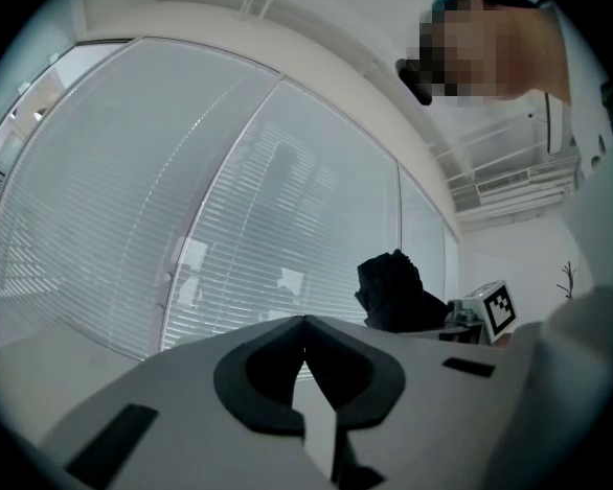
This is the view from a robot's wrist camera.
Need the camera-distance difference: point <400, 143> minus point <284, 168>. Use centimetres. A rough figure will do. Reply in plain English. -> Roughly 71 cm farther from the camera.
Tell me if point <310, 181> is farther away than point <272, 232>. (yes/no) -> yes
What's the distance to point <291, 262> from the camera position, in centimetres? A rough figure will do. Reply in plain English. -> Close to 60 cm.
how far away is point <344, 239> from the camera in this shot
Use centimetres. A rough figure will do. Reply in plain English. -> Estimated at 75 cm.
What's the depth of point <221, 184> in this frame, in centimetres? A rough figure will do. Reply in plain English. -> About 50 cm.
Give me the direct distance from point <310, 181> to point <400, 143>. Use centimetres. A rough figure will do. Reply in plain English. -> I get 140 cm.
